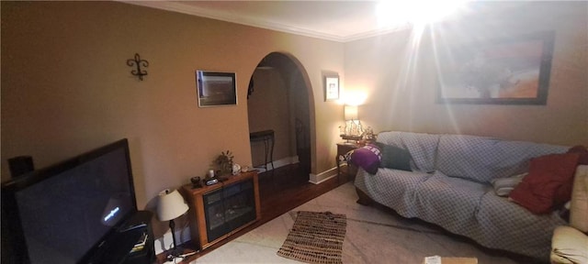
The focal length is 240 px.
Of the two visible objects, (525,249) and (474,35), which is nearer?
(525,249)

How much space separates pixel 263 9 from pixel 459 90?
2453 millimetres

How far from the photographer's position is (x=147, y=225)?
1874 millimetres

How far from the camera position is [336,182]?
3.74 meters

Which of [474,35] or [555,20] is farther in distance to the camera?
[474,35]

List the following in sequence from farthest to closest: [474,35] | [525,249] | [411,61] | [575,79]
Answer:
1. [411,61]
2. [474,35]
3. [575,79]
4. [525,249]

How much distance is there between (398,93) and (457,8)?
3.92 feet

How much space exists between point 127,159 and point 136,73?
0.72 metres

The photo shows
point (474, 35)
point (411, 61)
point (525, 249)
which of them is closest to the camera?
point (525, 249)

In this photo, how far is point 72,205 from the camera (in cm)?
128

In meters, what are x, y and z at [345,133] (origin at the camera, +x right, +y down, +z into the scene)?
(0.88, 0.02, 4.07)

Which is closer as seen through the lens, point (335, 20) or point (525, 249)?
point (525, 249)

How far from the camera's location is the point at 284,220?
271cm

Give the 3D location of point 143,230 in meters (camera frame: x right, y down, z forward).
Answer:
(-1.12, 0.74, 1.80)

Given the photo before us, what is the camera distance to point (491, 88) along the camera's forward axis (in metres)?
2.65

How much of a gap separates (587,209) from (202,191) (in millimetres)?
2807

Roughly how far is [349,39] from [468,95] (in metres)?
1.87

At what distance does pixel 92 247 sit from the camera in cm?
140

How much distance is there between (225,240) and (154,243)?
63 cm

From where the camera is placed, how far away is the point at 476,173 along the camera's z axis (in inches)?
98.3

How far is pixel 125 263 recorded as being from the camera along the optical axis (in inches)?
71.1

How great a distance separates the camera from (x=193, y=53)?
235 centimetres

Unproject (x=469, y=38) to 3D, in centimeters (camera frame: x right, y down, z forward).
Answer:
(201, -107, 275)
